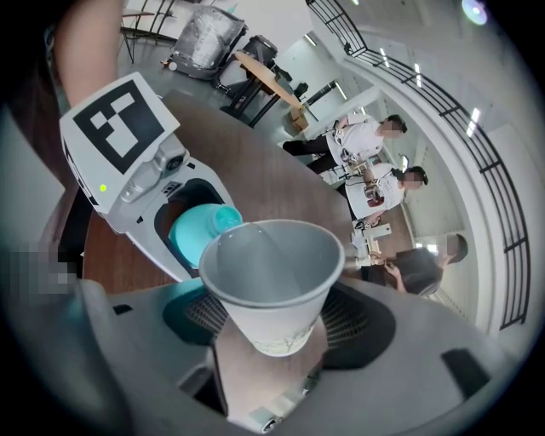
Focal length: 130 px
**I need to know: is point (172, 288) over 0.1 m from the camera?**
no

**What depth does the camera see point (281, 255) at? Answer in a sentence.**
It's about 0.094 m away.

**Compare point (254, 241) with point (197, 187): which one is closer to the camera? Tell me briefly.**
Going with point (254, 241).

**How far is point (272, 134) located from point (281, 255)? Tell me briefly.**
Around 2.511 m.

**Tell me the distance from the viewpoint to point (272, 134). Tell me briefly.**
2.133 m.

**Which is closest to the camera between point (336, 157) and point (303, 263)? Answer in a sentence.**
Point (303, 263) is closer.

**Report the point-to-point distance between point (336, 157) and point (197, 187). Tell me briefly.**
~1.636 m

